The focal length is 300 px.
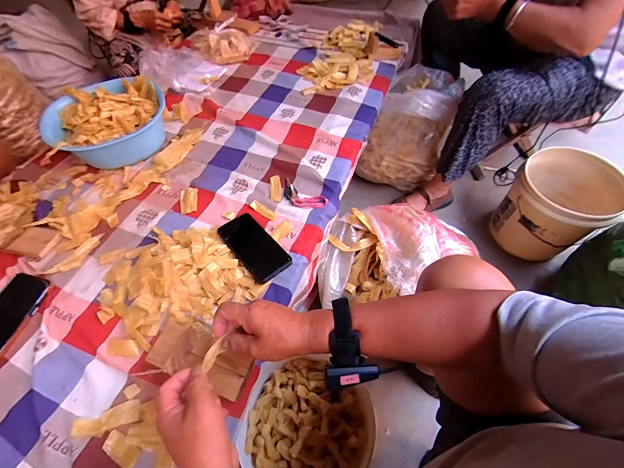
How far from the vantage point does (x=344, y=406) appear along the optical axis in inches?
23.37

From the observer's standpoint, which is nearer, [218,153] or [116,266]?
[116,266]

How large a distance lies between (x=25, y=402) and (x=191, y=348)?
0.29 metres

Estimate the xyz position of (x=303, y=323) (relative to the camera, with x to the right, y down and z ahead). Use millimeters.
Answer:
(-10, 113, 378)

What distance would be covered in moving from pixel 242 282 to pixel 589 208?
103.4cm

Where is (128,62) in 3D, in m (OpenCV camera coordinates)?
(-0.635, -0.594, 1.037)

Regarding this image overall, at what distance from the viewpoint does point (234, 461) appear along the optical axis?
0.32 metres

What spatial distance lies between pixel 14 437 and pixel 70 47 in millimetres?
1369

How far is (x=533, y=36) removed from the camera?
2.120 ft

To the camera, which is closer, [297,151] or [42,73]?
[297,151]

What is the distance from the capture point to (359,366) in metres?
0.38

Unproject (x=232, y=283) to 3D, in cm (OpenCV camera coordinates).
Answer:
(-14.6, 9.0, 54.6)

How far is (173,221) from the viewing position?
63.0 centimetres

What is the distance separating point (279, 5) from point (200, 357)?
1.18 metres

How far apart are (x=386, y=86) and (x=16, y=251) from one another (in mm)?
970

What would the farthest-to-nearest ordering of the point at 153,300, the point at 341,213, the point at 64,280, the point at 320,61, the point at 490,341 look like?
the point at 341,213 → the point at 320,61 → the point at 64,280 → the point at 153,300 → the point at 490,341

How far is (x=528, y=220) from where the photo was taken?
0.82 meters

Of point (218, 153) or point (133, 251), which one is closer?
point (133, 251)

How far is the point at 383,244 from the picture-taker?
740 millimetres

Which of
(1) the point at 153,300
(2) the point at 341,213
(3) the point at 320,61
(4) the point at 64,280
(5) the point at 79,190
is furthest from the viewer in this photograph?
(2) the point at 341,213

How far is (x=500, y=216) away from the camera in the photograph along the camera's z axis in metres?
0.93

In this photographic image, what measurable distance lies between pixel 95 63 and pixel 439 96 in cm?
137.9

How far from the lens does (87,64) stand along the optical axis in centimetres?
123.0
